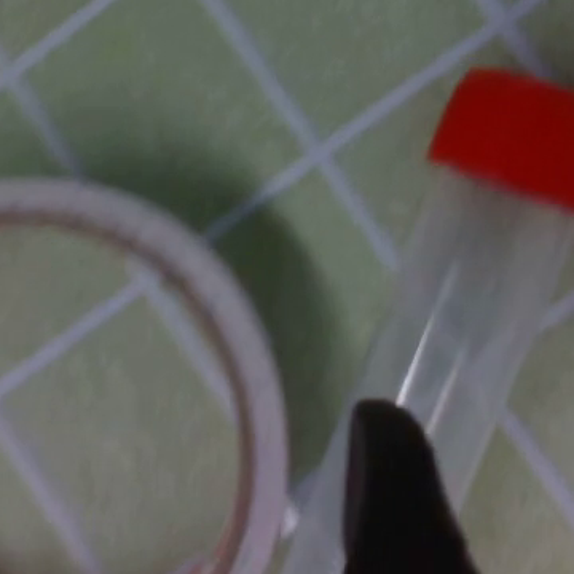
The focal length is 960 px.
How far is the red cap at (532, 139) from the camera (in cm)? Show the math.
True size ≈ 1.9 cm
Edge pixels: (514, 191), (552, 86)
Size in the image = √((552 − 514)² + (191 − 86)²) = 112 px
Distance = focal length × true size ÷ size in the image = 960 × 1.9 ÷ 112 = 16.3 cm
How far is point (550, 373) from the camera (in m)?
0.19
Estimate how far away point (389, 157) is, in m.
0.20
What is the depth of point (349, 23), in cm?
19.8
